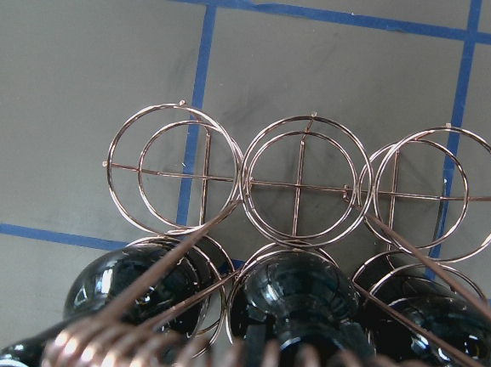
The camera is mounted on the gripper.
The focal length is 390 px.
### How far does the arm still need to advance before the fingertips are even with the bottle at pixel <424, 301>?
67mm.

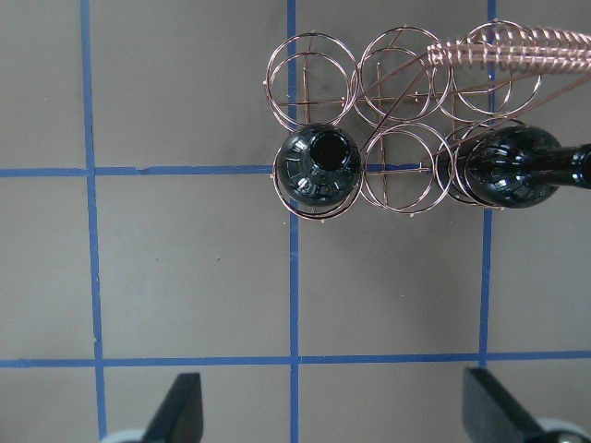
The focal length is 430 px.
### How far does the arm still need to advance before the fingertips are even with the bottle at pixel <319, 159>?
112mm.

